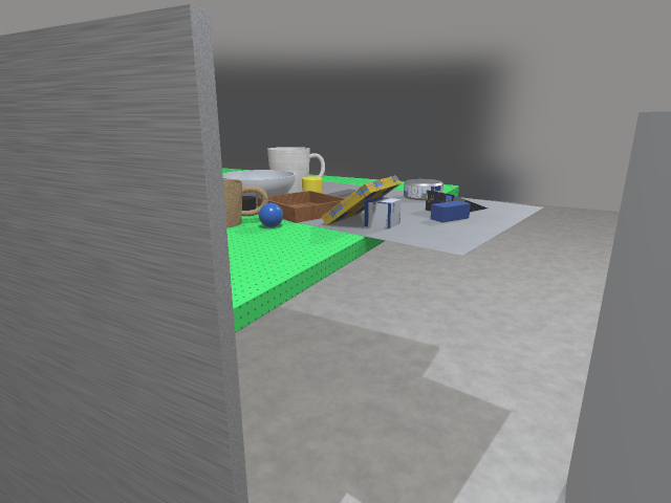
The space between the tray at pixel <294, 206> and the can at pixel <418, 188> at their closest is 7.4 inches.
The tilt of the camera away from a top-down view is 73°.
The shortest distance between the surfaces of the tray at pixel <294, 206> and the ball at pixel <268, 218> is 1.0 inches.
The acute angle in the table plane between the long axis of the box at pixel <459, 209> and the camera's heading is 60°.
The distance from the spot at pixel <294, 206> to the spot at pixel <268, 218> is 6.6 inches.
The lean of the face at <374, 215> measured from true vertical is 0°.
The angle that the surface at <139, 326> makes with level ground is 90°.
